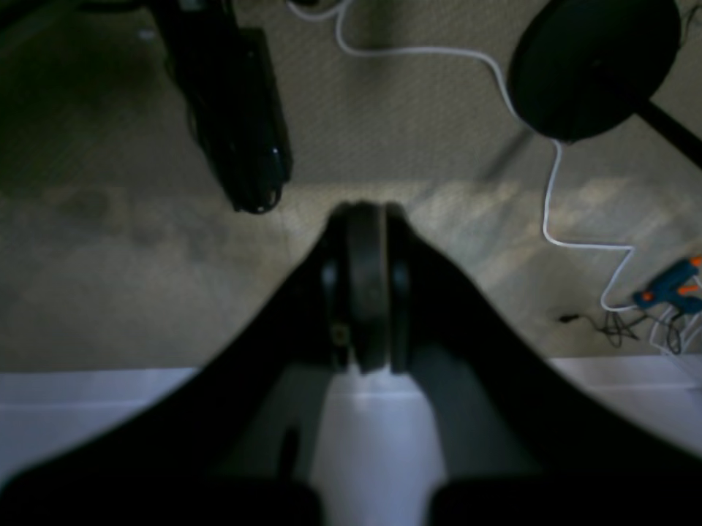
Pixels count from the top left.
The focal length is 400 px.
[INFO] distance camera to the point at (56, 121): 50.9 cm.
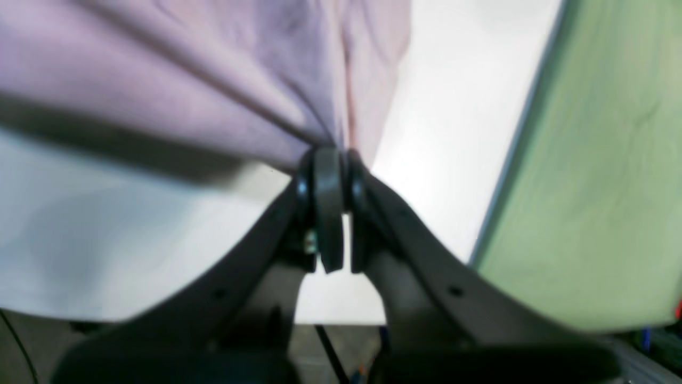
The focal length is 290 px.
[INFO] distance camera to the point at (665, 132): 28.6 cm.
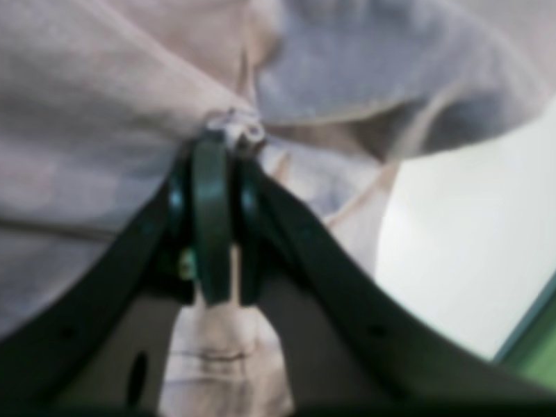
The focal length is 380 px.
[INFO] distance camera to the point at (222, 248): 9.3 cm.
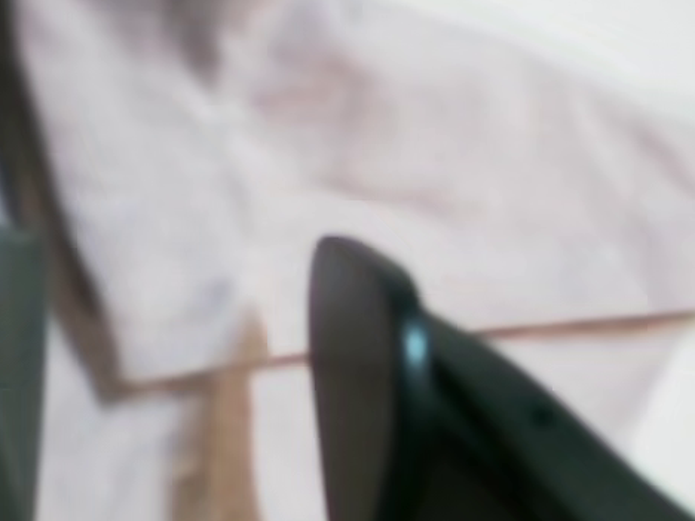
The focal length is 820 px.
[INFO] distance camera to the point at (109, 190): 12.0 cm.
